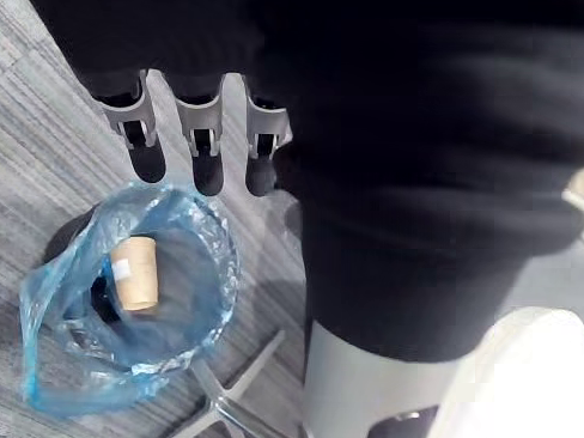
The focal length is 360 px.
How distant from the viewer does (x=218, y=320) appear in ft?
1.496

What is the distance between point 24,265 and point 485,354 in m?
0.587

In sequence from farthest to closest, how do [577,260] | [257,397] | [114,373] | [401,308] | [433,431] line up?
[257,397] > [577,260] > [114,373] > [433,431] > [401,308]

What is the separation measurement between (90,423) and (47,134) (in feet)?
1.549

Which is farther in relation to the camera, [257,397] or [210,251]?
[257,397]

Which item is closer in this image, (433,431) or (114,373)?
(433,431)

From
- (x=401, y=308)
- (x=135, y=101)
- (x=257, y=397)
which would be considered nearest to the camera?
(x=401, y=308)

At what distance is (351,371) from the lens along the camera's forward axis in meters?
0.063

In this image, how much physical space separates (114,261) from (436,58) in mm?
554

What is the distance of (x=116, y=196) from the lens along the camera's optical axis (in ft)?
1.176

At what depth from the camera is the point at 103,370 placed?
0.364 m

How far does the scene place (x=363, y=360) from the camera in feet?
0.202

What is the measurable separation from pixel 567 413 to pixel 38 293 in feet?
1.603

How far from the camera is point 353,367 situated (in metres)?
0.063

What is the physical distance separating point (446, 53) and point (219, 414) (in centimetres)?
75.2

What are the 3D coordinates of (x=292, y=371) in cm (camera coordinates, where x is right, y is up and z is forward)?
(0.0, -37.7, 86.7)

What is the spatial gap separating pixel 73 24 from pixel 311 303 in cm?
6.7

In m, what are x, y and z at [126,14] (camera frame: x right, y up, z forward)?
(-0.029, 0.035, 0.063)

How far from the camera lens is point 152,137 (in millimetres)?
155

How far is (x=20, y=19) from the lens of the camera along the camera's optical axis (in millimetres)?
497

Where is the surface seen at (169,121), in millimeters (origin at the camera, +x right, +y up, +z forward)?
(-220, 173, 641)

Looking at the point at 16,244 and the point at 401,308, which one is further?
the point at 16,244

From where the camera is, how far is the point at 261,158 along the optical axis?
0.487 ft
